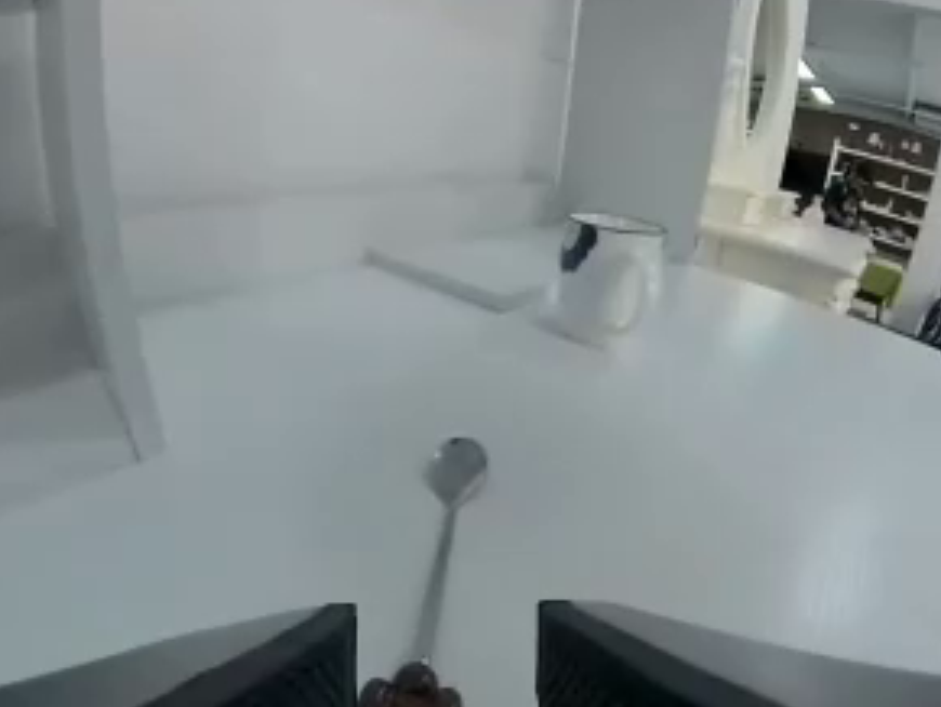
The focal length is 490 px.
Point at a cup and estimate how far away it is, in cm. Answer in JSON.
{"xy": [611, 264], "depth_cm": 32.6}
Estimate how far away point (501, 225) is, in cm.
68.5
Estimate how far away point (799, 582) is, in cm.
17.3
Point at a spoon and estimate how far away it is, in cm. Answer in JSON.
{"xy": [410, 702], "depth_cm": 12.2}
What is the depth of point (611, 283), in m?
0.331
